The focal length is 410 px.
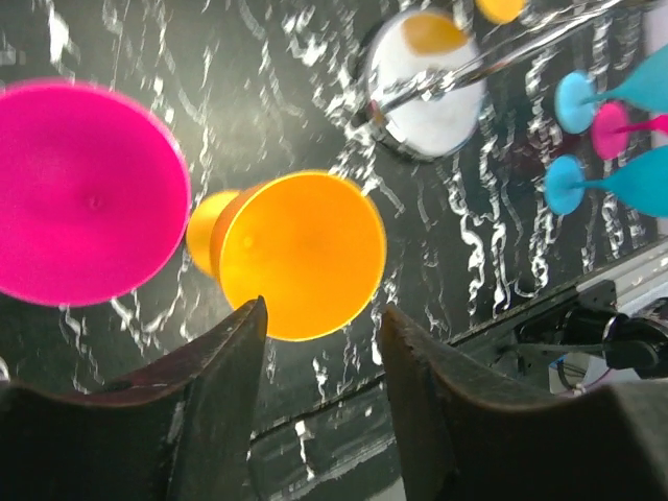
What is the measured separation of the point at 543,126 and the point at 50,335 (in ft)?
1.798

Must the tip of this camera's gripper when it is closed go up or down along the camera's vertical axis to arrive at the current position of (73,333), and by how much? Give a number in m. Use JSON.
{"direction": "down", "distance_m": 0.040}

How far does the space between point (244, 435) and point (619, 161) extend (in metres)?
0.653

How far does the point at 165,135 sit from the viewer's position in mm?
163

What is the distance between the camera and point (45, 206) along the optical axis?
0.691ft

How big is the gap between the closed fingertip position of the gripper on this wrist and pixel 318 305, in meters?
0.077

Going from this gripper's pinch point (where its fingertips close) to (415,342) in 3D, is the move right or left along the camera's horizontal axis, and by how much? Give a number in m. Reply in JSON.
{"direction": "right", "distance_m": 0.023}

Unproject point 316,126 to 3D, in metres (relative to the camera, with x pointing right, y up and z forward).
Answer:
(-0.009, 0.113, 0.366)

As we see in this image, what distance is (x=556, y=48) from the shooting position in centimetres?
49.0

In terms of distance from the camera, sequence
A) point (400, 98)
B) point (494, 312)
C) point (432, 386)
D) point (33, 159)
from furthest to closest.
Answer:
point (494, 312) > point (400, 98) > point (33, 159) > point (432, 386)

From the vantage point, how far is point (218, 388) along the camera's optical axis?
0.083 meters

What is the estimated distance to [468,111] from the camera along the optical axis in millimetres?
412

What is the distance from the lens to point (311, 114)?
36.2 cm

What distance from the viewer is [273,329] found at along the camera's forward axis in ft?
0.641

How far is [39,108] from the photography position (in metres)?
0.155

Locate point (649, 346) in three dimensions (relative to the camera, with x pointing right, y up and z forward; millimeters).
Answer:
(339, -97, 423)

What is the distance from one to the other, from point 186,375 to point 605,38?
2.199 ft

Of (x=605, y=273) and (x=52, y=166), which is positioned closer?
(x=52, y=166)

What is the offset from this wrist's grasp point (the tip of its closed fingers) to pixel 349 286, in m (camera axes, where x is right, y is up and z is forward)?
(0.014, 0.001, 0.076)

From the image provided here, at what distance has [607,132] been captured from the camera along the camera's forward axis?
1.784 ft

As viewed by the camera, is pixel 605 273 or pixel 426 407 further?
pixel 605 273

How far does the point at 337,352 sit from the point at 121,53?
1.010ft

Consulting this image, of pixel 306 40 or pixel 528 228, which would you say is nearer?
pixel 306 40

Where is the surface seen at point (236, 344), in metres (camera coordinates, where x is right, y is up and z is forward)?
(-0.021, -0.022, 0.098)

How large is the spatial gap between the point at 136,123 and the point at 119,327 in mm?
198

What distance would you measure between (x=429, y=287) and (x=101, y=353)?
0.313 metres

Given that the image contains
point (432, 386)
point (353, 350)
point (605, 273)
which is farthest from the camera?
point (605, 273)
